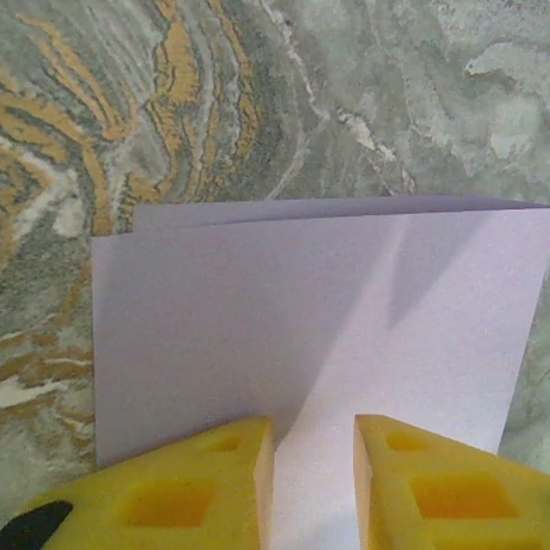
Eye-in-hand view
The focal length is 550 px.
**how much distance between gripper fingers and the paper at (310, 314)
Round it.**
Looks like 2 centimeters.

